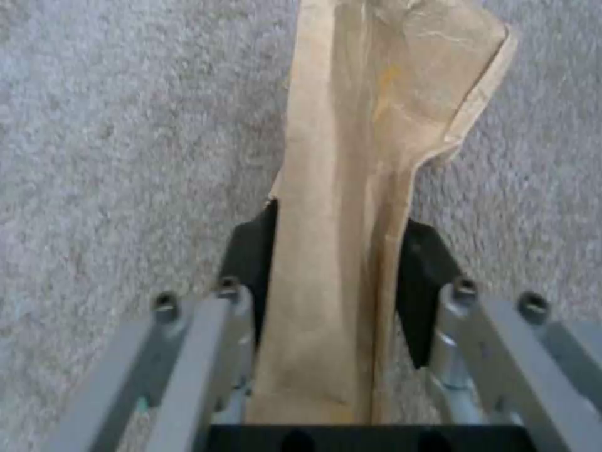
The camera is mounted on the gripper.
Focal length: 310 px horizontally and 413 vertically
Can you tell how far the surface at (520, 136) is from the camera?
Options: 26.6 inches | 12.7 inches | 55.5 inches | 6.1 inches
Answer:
6.1 inches
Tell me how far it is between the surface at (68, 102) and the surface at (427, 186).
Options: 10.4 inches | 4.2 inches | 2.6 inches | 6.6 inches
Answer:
6.6 inches
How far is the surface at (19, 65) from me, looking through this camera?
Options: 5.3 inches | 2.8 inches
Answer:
5.3 inches
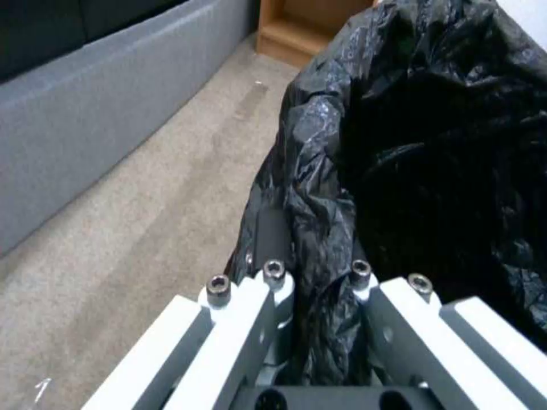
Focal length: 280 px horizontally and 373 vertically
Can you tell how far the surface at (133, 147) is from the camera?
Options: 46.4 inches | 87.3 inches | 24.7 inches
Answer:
24.7 inches
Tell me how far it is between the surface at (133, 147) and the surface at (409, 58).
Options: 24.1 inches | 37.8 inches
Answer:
24.1 inches
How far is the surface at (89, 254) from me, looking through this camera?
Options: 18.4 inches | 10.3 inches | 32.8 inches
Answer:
18.4 inches
